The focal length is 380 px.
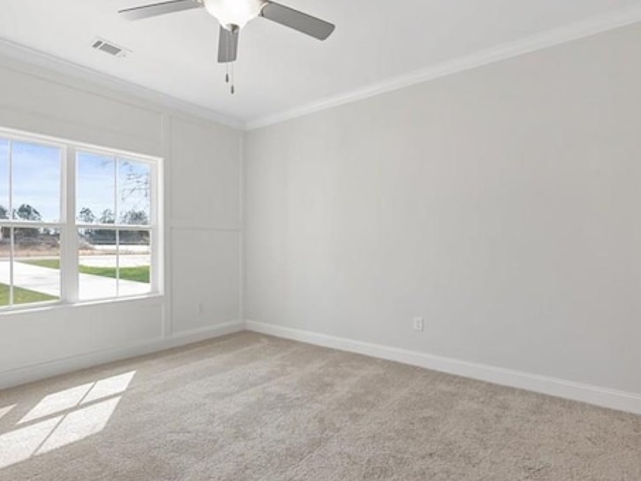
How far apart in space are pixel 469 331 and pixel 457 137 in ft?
5.65

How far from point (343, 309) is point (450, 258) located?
1250 mm

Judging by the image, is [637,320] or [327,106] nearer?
[637,320]

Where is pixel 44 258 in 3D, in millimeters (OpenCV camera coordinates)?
(-2492, 159, 3106)

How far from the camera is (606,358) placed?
3022mm

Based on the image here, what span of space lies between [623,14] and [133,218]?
14.3 ft

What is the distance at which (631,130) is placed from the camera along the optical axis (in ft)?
9.79

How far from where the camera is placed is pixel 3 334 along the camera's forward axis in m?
2.72

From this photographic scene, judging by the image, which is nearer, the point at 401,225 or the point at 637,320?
the point at 637,320

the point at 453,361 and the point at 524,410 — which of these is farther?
the point at 453,361

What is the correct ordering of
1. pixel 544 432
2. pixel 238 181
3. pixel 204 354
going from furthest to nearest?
pixel 238 181 > pixel 204 354 > pixel 544 432

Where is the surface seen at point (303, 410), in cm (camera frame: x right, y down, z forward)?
(-13, 121, 266)

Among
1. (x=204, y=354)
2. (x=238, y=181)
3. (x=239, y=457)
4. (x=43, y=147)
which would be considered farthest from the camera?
(x=238, y=181)

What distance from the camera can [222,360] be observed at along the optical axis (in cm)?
367

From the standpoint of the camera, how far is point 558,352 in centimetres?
318

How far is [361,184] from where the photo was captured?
13.6 ft

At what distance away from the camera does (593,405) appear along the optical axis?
302 cm

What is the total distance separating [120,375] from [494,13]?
13.3 ft

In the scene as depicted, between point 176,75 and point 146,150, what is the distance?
0.84 metres

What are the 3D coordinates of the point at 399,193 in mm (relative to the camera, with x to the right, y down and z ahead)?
(752, -463, 3909)

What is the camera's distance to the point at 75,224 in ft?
10.9

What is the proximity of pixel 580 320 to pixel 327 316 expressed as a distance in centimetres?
224

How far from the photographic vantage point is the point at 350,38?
306 cm
